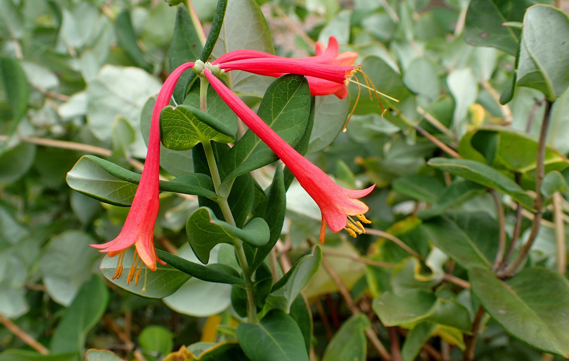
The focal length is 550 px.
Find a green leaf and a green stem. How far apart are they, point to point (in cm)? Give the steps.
Green leaf: at (126, 181), depth ≈ 11.4 cm
Green stem: at (236, 240), depth ≈ 12.3 cm
Difference across the image ≈ 2.6 cm
Depth difference = 12.3 - 11.4 = 0.9 cm
Distance = √(difference across the image² + depth difference²) = √(2.6² + 0.9²) = 2.8 cm
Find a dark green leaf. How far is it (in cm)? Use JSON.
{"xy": [278, 117], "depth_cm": 12.0}
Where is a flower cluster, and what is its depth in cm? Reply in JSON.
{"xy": [305, 173], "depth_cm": 11.6}
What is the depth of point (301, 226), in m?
0.205
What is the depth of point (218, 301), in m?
0.180
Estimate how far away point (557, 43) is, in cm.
13.9
